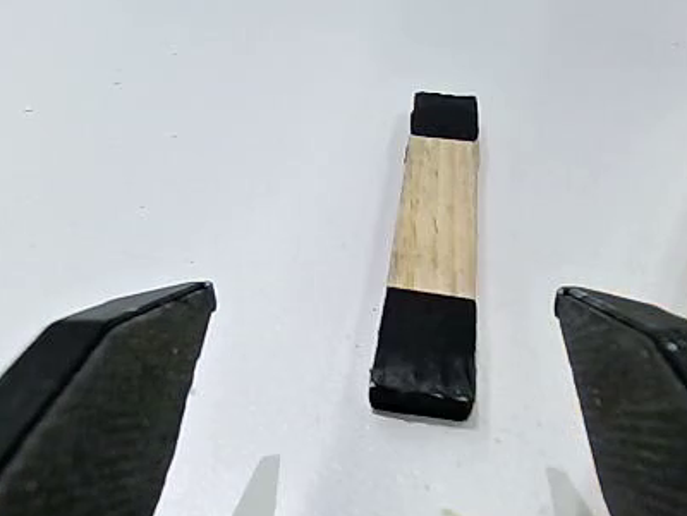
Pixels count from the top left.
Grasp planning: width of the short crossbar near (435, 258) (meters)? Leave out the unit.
0.026
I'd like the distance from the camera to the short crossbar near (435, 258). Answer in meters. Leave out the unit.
0.159
